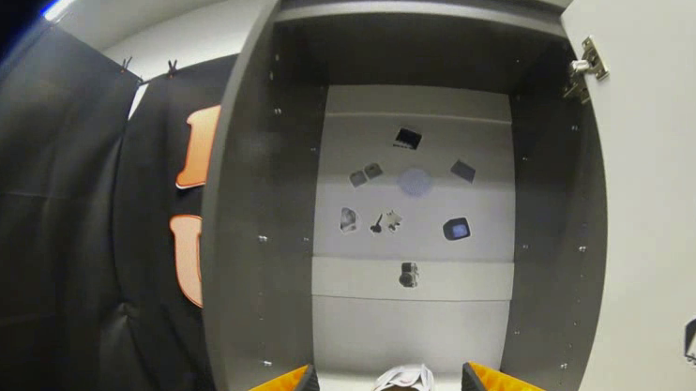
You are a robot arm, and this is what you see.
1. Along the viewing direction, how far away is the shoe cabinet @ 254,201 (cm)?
Around 34.7cm.
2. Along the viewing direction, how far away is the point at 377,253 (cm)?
Around 51.6cm.
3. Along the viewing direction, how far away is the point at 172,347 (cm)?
Around 86.4cm.
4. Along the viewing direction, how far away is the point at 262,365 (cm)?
Around 30.6cm.
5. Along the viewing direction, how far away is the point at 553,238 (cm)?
Around 34.3cm.
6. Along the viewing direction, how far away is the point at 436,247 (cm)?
Around 50.5cm.
